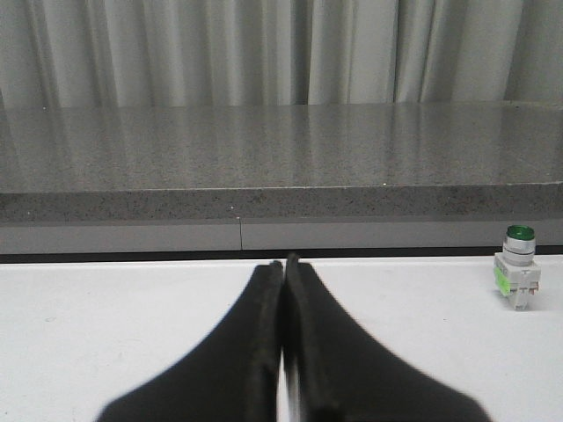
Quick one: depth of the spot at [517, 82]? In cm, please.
~113.1 cm
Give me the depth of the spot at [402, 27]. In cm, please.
~103.7 cm
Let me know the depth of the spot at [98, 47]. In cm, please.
~108.4 cm
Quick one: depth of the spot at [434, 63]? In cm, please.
~105.9 cm
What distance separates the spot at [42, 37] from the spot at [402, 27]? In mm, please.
~878 mm
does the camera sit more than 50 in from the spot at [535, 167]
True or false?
false
